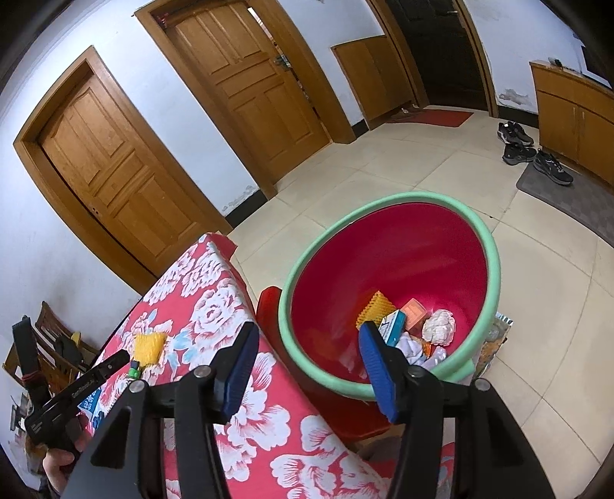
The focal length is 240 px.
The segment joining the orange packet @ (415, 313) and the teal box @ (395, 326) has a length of 6 cm.
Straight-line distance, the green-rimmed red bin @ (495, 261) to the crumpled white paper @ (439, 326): 22 cm.
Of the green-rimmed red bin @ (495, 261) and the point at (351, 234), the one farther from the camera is the point at (351, 234).
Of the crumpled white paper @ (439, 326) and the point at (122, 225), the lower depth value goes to the crumpled white paper @ (439, 326).
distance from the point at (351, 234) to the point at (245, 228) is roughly 145 cm
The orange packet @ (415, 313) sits 38 cm from the camera.
